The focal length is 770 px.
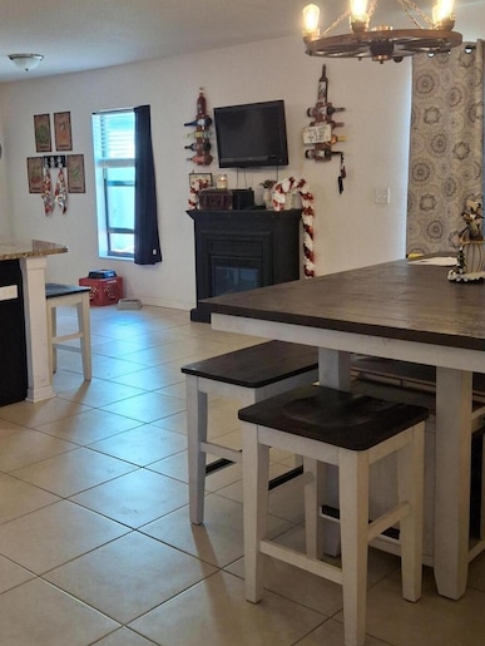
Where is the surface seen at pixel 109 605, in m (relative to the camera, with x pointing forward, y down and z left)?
(2.39, 0.86, 0.41)

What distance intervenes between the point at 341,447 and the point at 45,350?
2.77 metres

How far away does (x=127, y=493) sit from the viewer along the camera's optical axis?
3203mm

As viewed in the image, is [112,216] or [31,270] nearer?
[31,270]

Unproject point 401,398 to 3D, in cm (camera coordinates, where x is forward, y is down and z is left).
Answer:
(260, 24, -52)

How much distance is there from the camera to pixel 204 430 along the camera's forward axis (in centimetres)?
291

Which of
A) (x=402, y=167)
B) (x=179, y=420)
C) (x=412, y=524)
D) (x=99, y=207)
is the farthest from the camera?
(x=99, y=207)

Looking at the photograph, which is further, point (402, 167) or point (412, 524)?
point (402, 167)

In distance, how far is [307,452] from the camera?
2215mm

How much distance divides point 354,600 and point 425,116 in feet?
13.0

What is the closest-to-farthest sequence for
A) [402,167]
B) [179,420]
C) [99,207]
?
[179,420], [402,167], [99,207]

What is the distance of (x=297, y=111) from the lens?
243 inches

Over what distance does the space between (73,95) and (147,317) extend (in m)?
2.62

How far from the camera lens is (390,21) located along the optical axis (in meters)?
5.58

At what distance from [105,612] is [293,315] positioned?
106cm

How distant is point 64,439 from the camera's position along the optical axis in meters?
3.84

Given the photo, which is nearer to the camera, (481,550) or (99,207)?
(481,550)

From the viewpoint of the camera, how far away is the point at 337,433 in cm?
214

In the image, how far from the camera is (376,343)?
225cm

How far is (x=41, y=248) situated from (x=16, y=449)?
4.12 ft

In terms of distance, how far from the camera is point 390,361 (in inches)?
112

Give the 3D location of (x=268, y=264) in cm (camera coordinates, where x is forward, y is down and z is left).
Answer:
(620, -47, -21)

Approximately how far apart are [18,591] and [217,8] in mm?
3785
